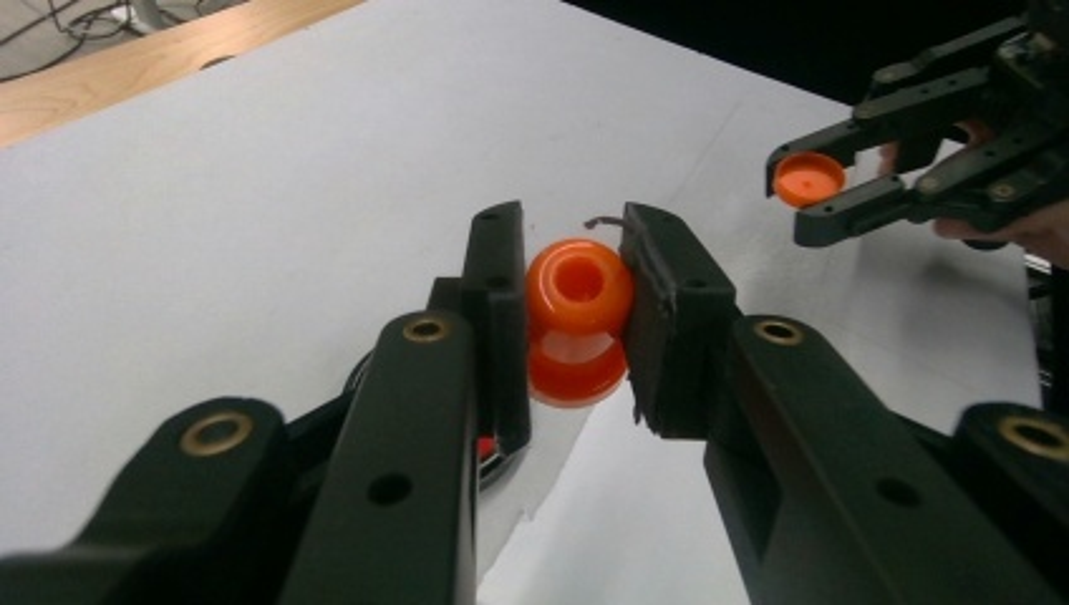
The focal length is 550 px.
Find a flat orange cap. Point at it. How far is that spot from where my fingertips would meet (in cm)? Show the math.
Where the fingertips would meet: at (558, 279), depth ~ 10.8 cm
Flat orange cap: at (808, 180), depth ~ 22.8 cm
Ahead = object depth - fingertip depth = 22.8 - 10.8 = 12.0 cm
Right of the fingertips ~ 10.9 cm
Down from the fingertips ~ -4.7 cm
Straight-line distance = sqrt(ahead**2 + right**2 + down**2) = sqrt(12.0**2 + 10.9**2 + (-4.7)**2) = 16.9 cm
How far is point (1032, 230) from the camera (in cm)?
23.4
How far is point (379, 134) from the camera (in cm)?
32.3
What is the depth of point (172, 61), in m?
0.376
